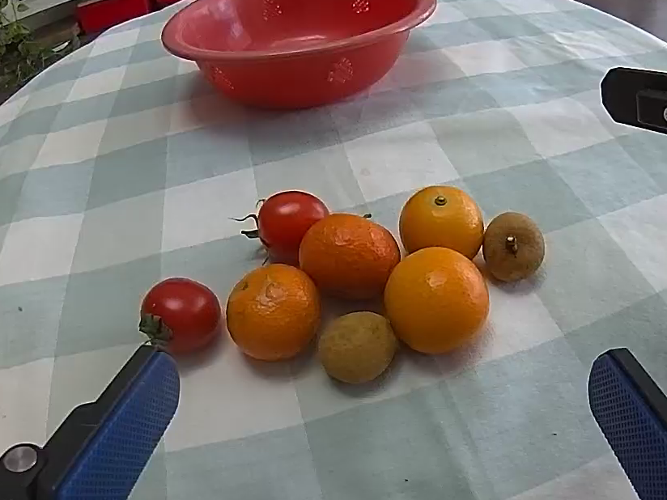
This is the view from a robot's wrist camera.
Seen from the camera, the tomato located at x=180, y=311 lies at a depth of 174 mm.
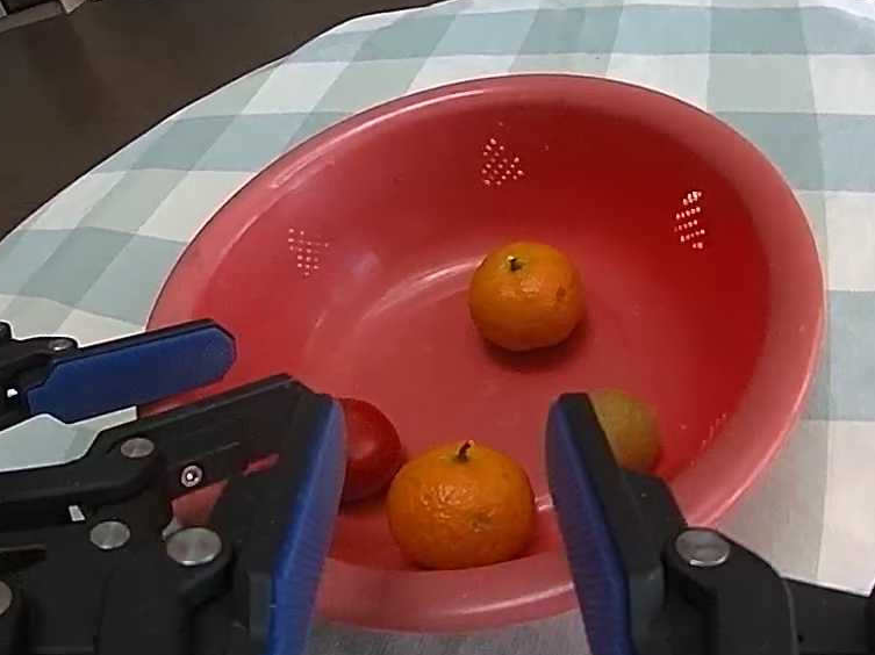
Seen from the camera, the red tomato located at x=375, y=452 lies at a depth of 201 mm.
